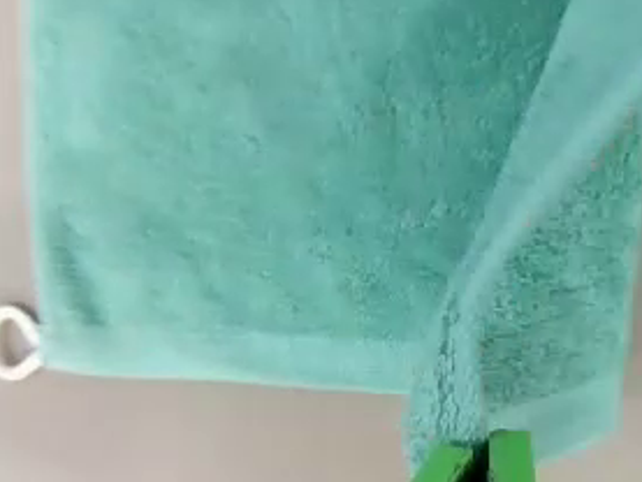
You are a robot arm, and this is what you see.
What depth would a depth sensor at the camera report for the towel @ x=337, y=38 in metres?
0.262 meters
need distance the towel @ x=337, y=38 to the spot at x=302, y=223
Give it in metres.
0.061 meters
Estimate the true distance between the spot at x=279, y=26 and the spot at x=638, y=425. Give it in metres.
0.176 meters
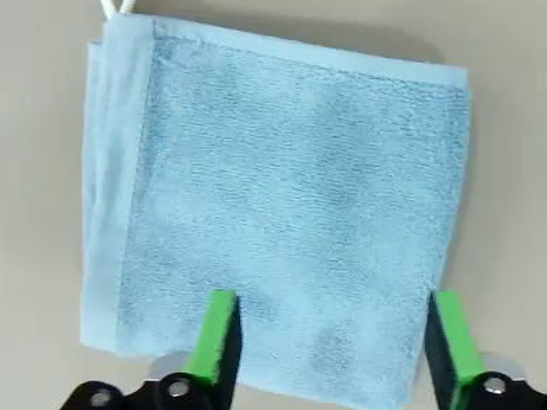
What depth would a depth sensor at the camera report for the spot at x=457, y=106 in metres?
0.182 meters
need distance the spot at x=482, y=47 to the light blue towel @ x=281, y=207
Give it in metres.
0.114 meters
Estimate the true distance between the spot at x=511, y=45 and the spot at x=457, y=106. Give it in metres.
0.048 meters
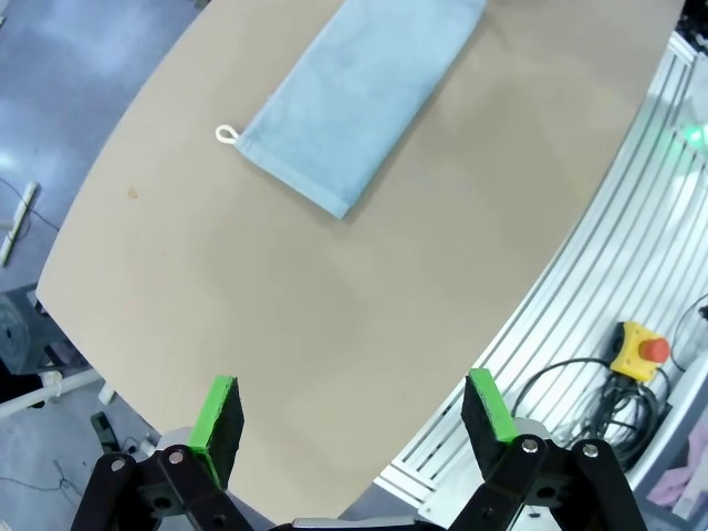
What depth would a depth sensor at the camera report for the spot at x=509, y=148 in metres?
0.443 meters
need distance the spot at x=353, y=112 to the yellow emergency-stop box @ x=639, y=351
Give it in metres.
0.540 meters
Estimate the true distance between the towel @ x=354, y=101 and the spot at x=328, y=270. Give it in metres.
0.210 meters
